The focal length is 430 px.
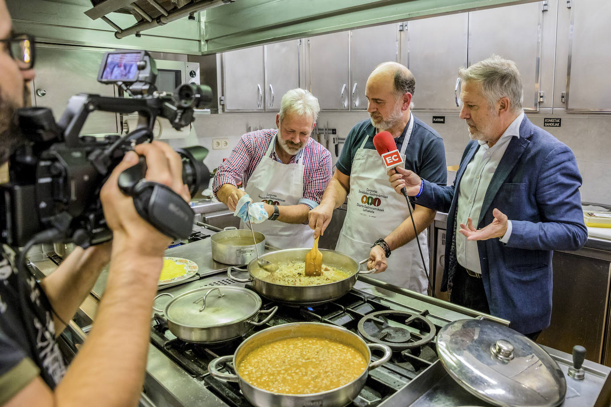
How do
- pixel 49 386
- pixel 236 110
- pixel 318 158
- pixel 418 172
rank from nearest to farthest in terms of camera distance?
1. pixel 49 386
2. pixel 418 172
3. pixel 318 158
4. pixel 236 110

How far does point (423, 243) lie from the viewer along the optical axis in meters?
2.51

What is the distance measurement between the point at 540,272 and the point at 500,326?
71 centimetres

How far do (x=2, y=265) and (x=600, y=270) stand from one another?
9.83 feet

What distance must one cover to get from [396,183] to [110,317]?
1.63 meters

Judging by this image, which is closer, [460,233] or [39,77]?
[460,233]

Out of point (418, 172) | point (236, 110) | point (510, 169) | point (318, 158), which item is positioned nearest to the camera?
point (510, 169)

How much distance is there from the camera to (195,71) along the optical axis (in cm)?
363

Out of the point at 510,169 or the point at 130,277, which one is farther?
the point at 510,169

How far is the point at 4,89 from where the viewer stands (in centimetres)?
64

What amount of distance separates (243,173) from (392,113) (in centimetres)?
102

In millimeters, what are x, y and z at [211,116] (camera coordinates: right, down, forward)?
(-980, -910, 4469)

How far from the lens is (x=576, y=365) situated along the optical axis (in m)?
1.16

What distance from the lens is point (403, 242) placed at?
7.54ft

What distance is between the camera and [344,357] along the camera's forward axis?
1176mm

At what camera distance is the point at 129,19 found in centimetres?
278

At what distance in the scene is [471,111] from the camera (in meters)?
1.93

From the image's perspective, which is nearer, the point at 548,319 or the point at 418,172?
the point at 548,319

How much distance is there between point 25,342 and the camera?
64 cm

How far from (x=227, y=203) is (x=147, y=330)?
1774 mm

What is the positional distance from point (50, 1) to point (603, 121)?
3.83 meters

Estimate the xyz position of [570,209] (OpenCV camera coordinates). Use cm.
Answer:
(106, 3, 170)

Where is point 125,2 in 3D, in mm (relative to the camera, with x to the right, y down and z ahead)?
(-740, -826, 1752)
